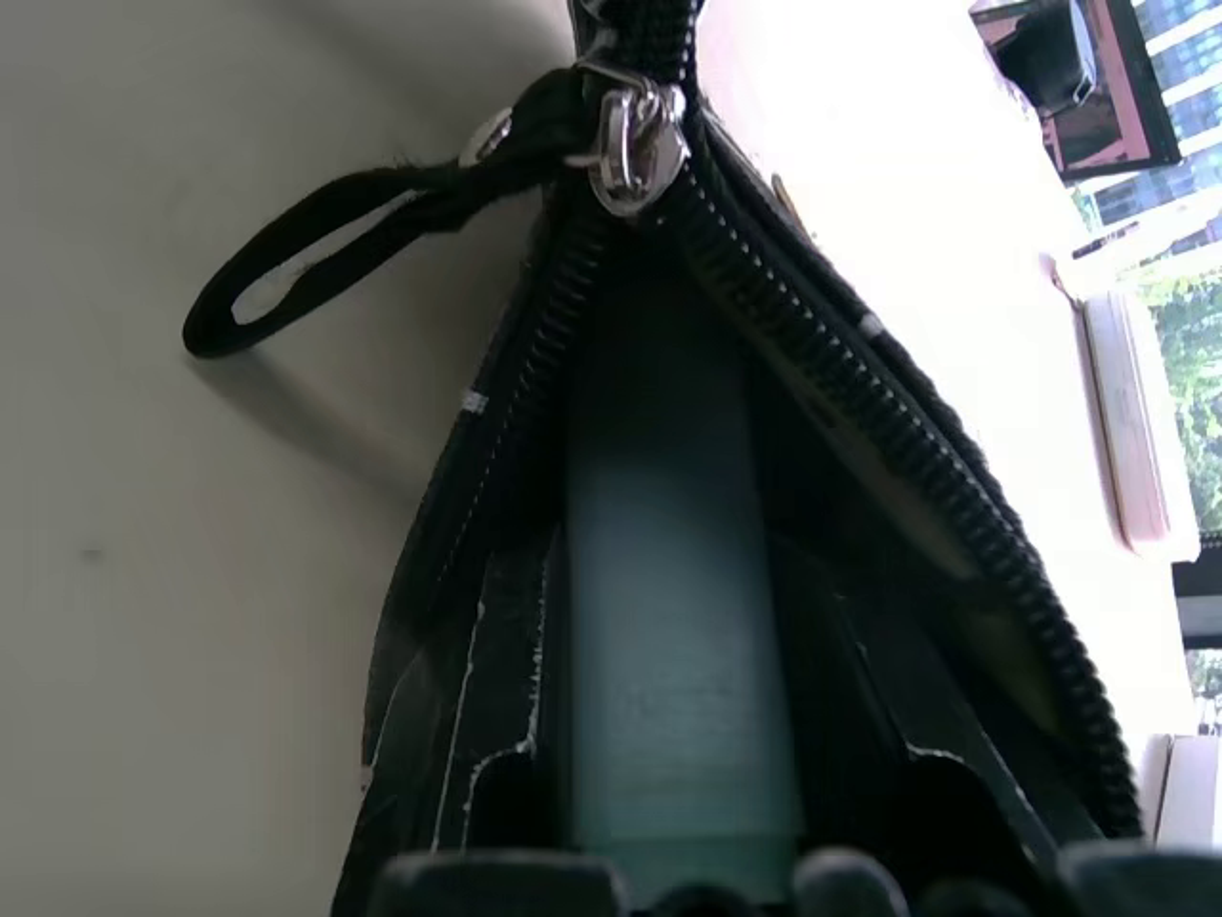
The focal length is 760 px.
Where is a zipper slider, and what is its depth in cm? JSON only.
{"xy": [638, 157], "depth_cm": 6.9}
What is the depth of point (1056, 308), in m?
0.504
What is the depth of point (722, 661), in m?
0.067
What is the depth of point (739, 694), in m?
0.066
